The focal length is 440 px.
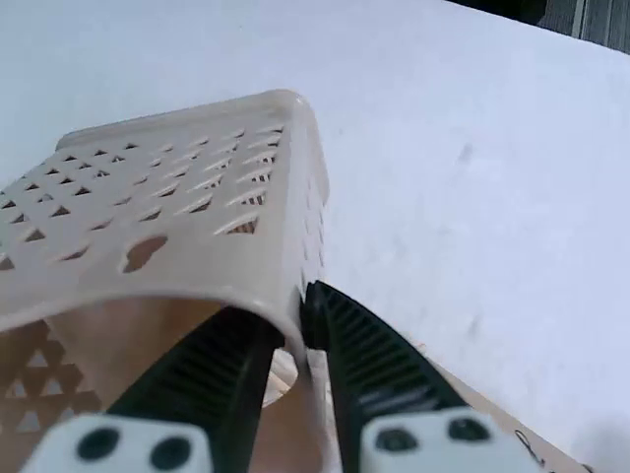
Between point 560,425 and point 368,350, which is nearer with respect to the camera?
point 368,350

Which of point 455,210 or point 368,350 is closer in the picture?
point 368,350

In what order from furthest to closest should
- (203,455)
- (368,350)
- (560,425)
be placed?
1. (560,425)
2. (368,350)
3. (203,455)

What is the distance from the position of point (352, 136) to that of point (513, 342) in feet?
0.569

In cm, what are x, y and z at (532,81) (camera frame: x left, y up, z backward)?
(-16.2, 12.1, -34.7)

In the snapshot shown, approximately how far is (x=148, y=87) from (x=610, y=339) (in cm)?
35.6

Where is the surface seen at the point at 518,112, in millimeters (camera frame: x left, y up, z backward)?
(-146, 93, -335)

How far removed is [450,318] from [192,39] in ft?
0.924

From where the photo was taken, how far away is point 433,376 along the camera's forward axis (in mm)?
93

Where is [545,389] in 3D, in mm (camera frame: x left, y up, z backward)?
(-131, -90, -263)

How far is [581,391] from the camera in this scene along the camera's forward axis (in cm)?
26.3

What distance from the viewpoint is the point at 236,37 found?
1.150ft

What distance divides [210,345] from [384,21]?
33.8cm

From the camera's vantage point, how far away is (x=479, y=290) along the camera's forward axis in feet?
0.928

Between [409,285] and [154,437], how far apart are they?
22.5 centimetres

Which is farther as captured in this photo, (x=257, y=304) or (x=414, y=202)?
(x=414, y=202)

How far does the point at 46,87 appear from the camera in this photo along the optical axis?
0.323m

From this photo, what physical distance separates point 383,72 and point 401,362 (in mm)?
293

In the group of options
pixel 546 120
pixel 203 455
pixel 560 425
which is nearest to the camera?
pixel 203 455

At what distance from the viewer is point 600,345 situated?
0.898 ft

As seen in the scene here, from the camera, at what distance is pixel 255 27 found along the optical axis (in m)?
0.356

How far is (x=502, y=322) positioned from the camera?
10.86 inches

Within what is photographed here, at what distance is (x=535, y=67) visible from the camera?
352mm
